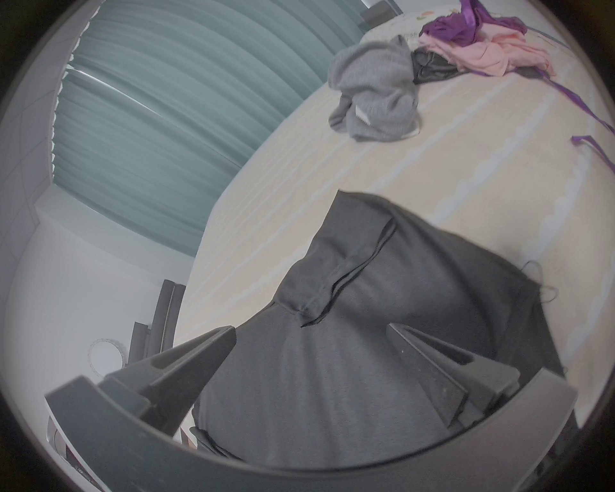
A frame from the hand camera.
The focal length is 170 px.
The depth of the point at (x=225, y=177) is 142 centimeters.
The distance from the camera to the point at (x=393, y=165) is 17 centimeters.
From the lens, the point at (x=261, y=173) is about 58 centimeters away.
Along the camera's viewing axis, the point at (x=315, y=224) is 23 centimeters out.
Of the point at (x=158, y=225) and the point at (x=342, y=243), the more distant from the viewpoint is the point at (x=158, y=225).
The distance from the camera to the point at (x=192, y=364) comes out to 5 centimeters.
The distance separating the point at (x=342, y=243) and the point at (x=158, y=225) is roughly 247 centimeters.
